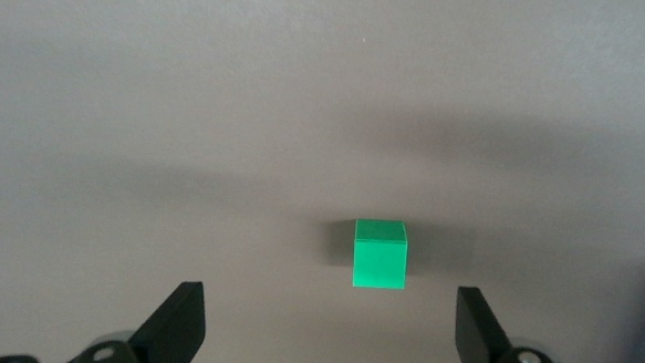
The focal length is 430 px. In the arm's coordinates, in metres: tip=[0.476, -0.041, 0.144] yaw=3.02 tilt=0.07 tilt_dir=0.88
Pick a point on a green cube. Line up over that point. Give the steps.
Green cube: at (380, 255)
Spot straight below the gripper: (350, 209)
Gap right in the image ≈ 0.020 m
Gap up in the image ≈ -0.020 m
Image right, in the arm's axes = (cos(yaw), sin(yaw)) = (cos(3.02), sin(3.02)) = (-0.993, 0.121)
Image up, in the arm's axes = (-sin(yaw), cos(yaw)) = (-0.121, -0.993)
Move = gap right × image right + gap up × image up = 0.020 × (-0.993, 0.121) + (-0.020) × (-0.121, -0.993) = (-0.017, 0.022) m
New position = tip + move = (0.476, -0.041) + (-0.017, 0.022) = (0.459, -0.019) m
Distance to move = √((-0.017)² + 0.022²) = 0.028 m
Lined up before moving (within 0.02 m)? 0.028 ≥ 0.02, so no
